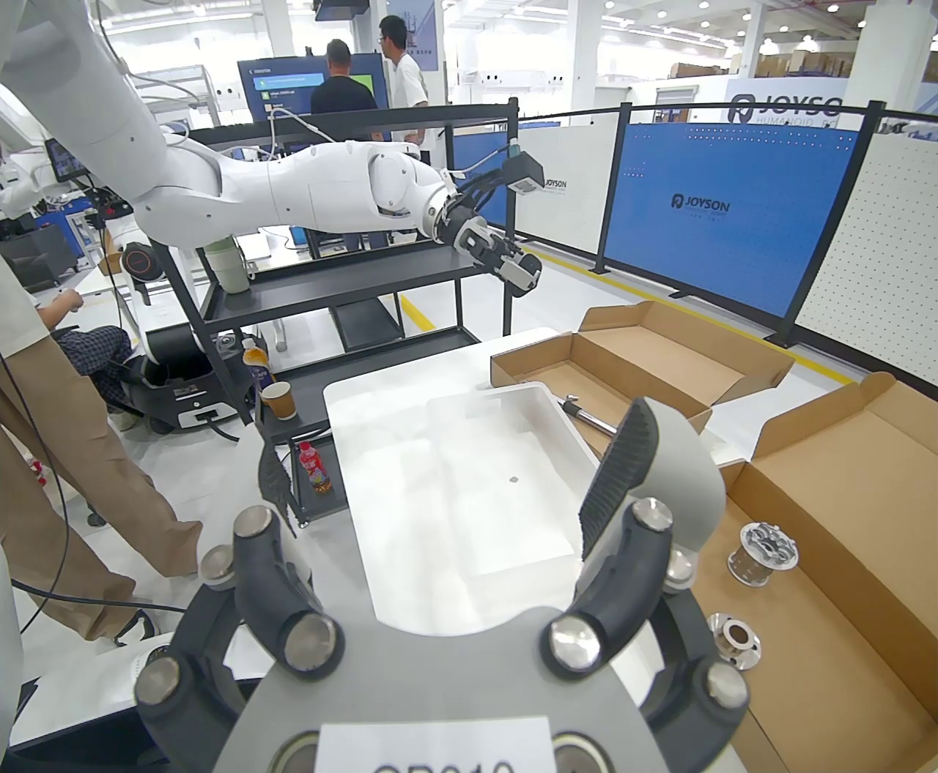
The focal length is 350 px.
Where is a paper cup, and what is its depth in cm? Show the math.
Pixel: (278, 402)
Opposite edges: (272, 383), (282, 419)
Size in pixels = sqrt((282 - 272)^2 + (419 - 383)^2) = 37 px
True size ≈ 11.7 cm
Distance from the camera = focal length * true size / size in pixels = 350 * 11.7 / 37 = 110.7 cm
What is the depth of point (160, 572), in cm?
103.6
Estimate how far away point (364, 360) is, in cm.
130.2
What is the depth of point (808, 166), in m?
1.544
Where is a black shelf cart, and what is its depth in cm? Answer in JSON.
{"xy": [330, 286], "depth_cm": 95.7}
